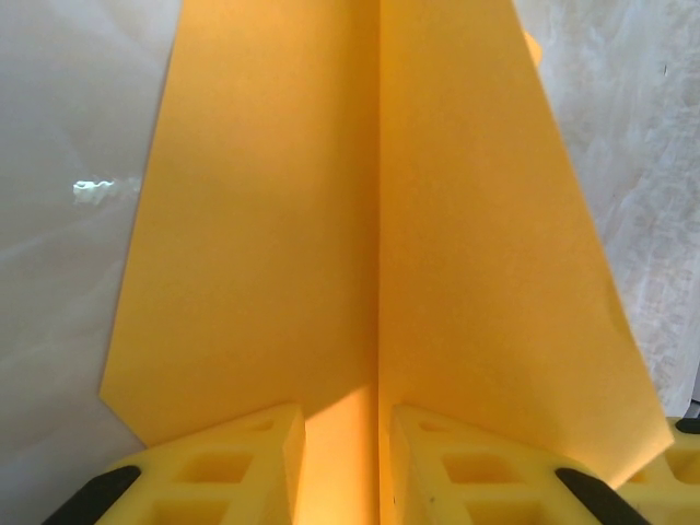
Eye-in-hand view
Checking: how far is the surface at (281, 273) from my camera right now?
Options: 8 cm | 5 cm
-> 8 cm
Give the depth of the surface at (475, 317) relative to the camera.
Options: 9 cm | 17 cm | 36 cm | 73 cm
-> 9 cm
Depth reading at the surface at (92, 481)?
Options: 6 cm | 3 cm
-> 6 cm
